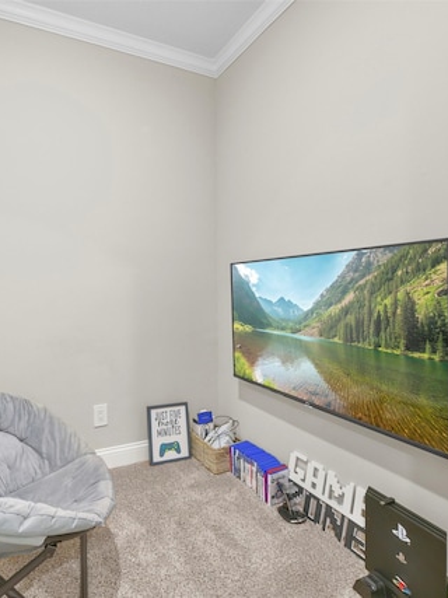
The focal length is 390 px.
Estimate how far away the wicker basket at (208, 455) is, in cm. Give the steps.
Edges: (190, 447), (231, 464)
Actual size ≈ 26.5 cm
Size in the image = √((231 − 190)² + (464 − 447)²) = 44 px
Depth = focal length × actual size ÷ size in the image = 390 × 26.5 ÷ 44 = 234.9 cm
